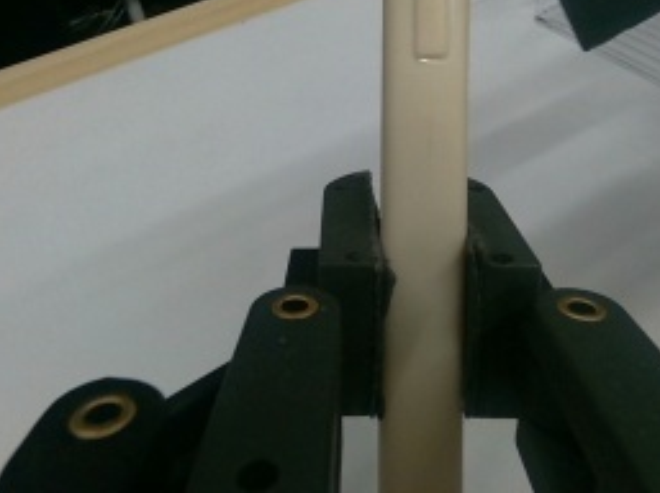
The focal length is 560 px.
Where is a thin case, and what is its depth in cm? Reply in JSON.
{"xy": [427, 70], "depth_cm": 7.9}
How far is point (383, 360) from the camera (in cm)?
8.3
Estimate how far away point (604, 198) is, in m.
0.25
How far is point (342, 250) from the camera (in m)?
0.08
